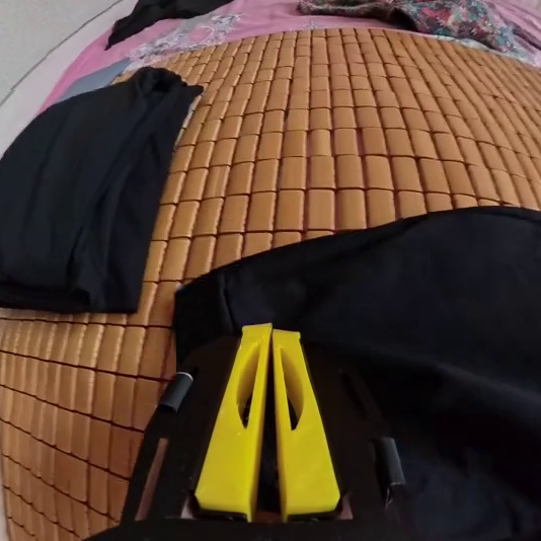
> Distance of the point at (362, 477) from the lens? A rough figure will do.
55mm
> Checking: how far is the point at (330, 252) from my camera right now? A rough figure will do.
204mm
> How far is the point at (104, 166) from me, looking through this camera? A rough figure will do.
201mm
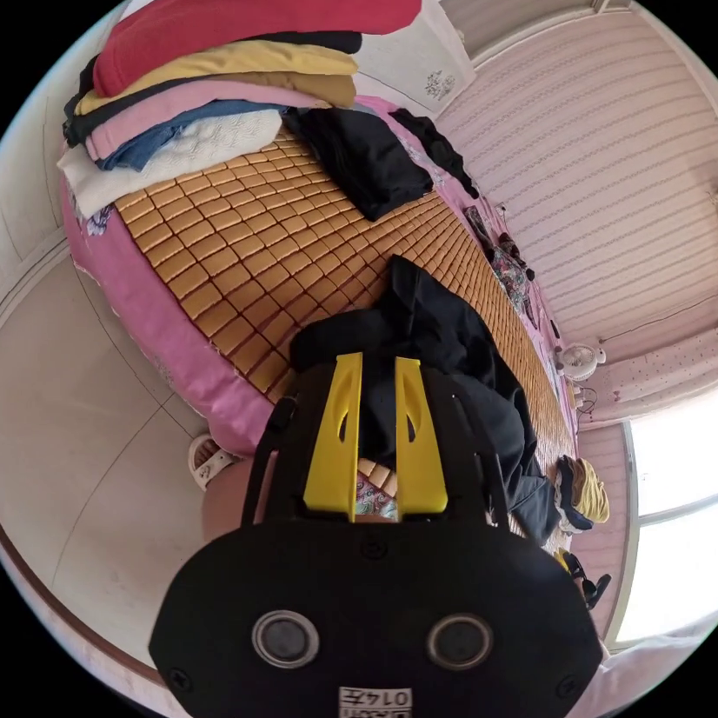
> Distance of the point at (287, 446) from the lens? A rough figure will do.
77mm
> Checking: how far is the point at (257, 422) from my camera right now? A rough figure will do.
222mm
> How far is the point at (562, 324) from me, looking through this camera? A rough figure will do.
1680mm
